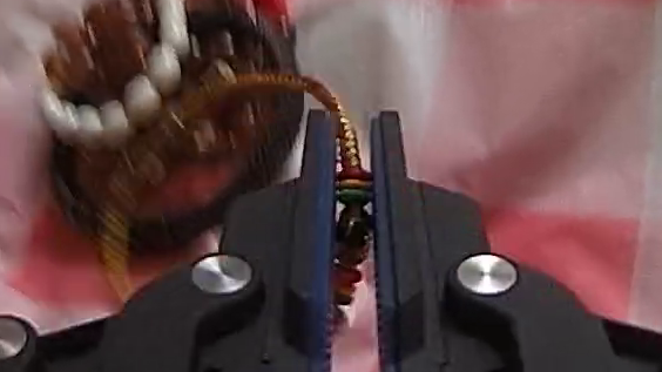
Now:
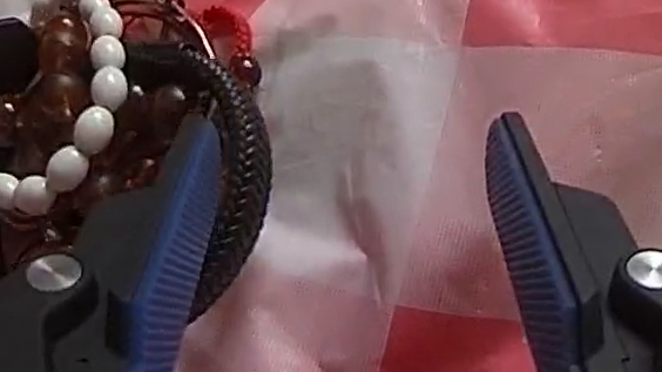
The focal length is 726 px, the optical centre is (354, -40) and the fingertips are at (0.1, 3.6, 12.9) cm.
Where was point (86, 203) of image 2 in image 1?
[159, 134]
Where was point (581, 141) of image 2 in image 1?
[546, 72]
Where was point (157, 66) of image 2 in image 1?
[213, 20]
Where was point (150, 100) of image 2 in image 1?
[206, 46]
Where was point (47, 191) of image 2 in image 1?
[129, 127]
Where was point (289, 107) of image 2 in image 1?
[317, 61]
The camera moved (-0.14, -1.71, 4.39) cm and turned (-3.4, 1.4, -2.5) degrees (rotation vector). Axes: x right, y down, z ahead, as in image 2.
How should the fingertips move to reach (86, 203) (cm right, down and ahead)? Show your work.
Same point in image 1: (159, 134)
Lens distortion: too large to triangulate
Estimated depth ≈ 14.0 cm
Right of the camera ≈ -5.7 cm
Down from the camera ≈ 5.1 cm
Offset = (right, down, depth) - fingertips = (-5.7, 5.1, 14.0) - (0.1, 3.6, 12.9) = (-5.8, 1.5, 1.1) cm
Would the fingertips close on that exact spot? no
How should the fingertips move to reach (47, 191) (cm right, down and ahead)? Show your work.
Same point in image 1: (129, 127)
Lens distortion: too large to triangulate
Estimated depth ≈ 13.6 cm
Right of the camera ≈ -6.4 cm
Down from the camera ≈ 4.8 cm
Offset = (right, down, depth) - fingertips = (-6.4, 4.8, 13.6) - (0.1, 3.6, 12.9) = (-6.5, 1.2, 0.7) cm
Would the fingertips close on that exact spot? no
